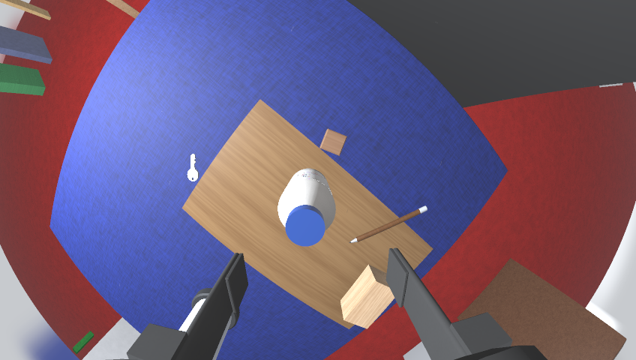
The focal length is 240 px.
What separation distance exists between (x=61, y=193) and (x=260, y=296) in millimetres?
540

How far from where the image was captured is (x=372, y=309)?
320mm

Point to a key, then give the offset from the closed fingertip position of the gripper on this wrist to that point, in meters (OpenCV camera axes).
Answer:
(193, 169), offset (-0.190, -0.056, 0.228)

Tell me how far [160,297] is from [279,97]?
0.443 meters

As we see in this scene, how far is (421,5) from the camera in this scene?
0.457 metres

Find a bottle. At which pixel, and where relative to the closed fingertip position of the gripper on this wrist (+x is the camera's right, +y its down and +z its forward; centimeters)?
(307,217), offset (-0.7, -1.3, 7.2)

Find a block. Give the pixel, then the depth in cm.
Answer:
[367, 298], 31.6 cm

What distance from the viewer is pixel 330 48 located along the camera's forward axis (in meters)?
0.313

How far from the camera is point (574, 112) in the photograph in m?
1.161

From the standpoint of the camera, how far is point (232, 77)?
31.7 cm

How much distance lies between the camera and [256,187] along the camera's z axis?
341 mm

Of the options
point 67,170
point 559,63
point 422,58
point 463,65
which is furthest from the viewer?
point 422,58

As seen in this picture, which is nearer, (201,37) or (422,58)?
(201,37)

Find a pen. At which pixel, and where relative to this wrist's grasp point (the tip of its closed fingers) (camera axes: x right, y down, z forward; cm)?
(389, 225), offset (10.8, 2.8, 24.3)

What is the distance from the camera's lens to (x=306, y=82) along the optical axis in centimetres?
32.1

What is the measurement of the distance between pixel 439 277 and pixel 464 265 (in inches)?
7.92

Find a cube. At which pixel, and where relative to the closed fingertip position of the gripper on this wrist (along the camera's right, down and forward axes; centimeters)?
(333, 142), offset (2.0, -8.9, 20.4)

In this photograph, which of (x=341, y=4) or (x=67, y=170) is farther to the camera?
(x=67, y=170)

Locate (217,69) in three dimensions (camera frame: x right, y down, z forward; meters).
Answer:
(-0.152, -0.167, 0.314)

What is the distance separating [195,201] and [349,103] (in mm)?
277

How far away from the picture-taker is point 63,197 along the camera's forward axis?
1.100 ft

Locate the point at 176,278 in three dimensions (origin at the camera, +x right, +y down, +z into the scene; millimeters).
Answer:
(-261, 182, 364)
